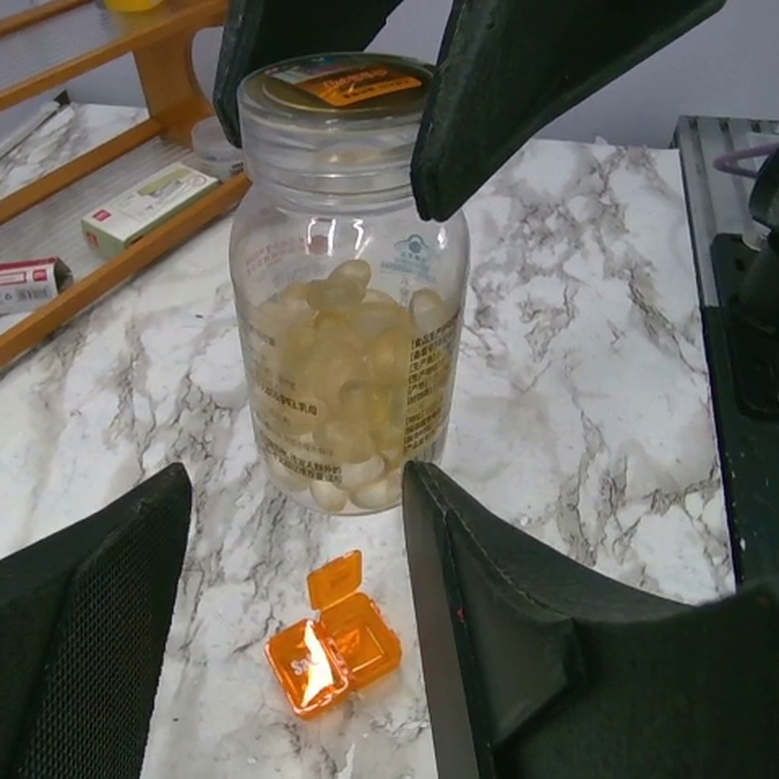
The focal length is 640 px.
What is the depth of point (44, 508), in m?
0.39
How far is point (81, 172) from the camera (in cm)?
64.0
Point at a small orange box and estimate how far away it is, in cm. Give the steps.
Pixel: (330, 656)
Edges: (271, 664), (378, 610)
Span in pixels = sqrt((378 - 271)^2 + (664 - 610)^2) = 120 px
Actual span: about 5.7 cm
Distance = focal length * actual span / span in pixels = 640 * 5.7 / 120 = 30.4 cm
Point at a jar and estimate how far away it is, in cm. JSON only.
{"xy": [348, 283], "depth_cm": 11.4}
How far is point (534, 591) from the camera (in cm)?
7.5
